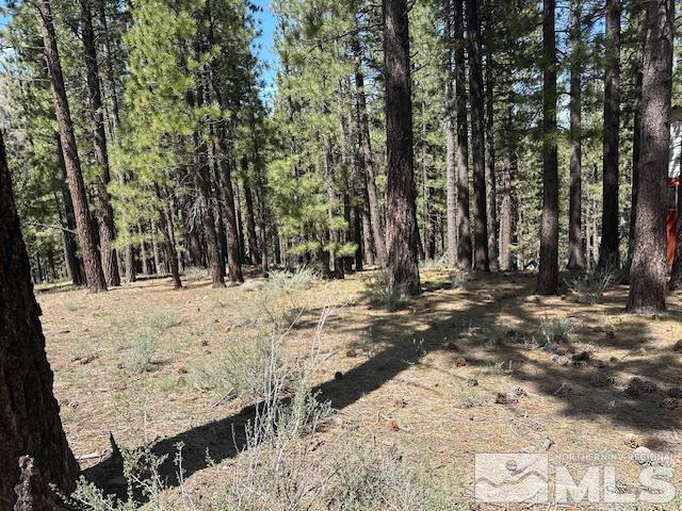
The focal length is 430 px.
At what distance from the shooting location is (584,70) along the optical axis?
7.37 meters

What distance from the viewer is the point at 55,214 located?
27.0 m

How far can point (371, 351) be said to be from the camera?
5508 millimetres

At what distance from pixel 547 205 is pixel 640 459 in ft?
18.1

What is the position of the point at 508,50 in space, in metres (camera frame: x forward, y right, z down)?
(11.38, 4.45, -5.44)

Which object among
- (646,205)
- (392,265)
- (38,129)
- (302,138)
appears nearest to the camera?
(646,205)

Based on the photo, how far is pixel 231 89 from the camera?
586 inches

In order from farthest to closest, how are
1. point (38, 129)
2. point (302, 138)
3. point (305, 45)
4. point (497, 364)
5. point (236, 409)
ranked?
1. point (38, 129)
2. point (302, 138)
3. point (305, 45)
4. point (497, 364)
5. point (236, 409)

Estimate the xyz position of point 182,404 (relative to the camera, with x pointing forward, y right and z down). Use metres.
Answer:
(4.12, -1.52, 1.43)

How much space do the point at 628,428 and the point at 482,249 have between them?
9.65m

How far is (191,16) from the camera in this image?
37.3 feet

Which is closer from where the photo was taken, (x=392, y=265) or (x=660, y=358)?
(x=660, y=358)

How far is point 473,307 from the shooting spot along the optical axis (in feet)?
25.1

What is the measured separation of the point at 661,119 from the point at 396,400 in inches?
223

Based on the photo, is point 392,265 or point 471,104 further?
point 471,104

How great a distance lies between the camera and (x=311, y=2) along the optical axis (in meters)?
14.2

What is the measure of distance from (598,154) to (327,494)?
99.4 ft

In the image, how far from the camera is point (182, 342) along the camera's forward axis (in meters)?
6.40

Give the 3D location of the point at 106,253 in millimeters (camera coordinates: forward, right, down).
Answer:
(14180, -7764, -53)

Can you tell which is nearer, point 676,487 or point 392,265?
point 676,487

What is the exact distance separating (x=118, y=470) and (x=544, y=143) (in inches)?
298

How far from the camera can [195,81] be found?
11266 millimetres

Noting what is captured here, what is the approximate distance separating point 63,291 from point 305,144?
10179mm
